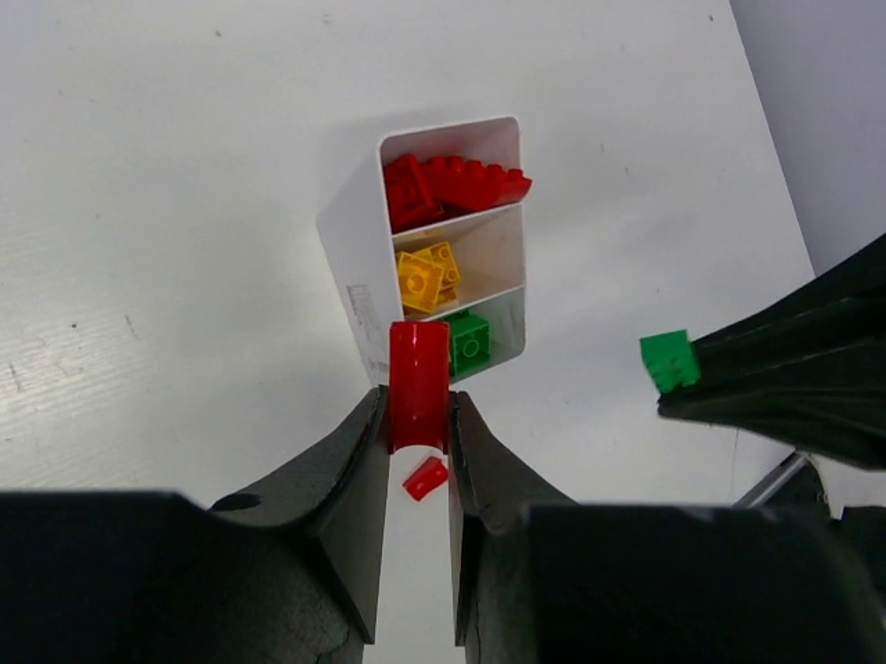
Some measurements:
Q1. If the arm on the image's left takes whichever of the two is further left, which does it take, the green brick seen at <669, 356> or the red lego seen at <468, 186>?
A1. The red lego

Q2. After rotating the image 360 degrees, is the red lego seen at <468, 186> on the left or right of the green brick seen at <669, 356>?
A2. Left

